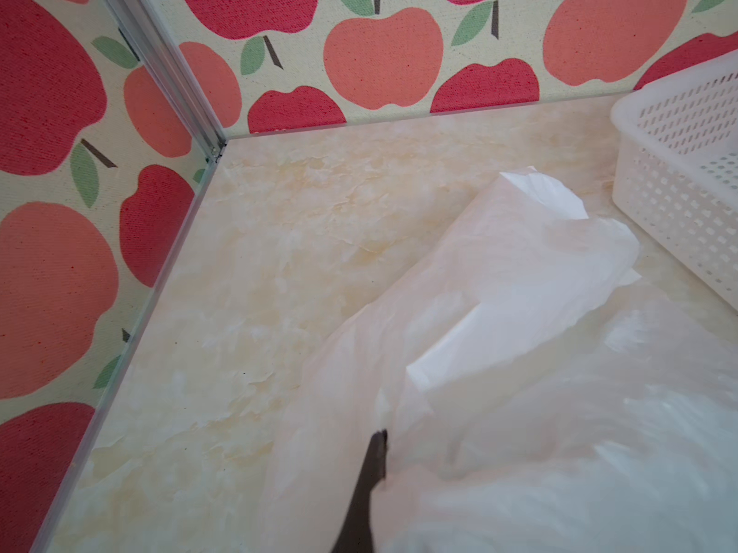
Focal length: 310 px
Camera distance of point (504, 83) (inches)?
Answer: 19.7in
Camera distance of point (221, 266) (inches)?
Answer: 16.4in
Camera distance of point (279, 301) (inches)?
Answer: 14.6in
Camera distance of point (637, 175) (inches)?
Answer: 11.9in
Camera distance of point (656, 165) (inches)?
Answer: 10.7in
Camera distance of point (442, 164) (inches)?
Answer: 17.6in
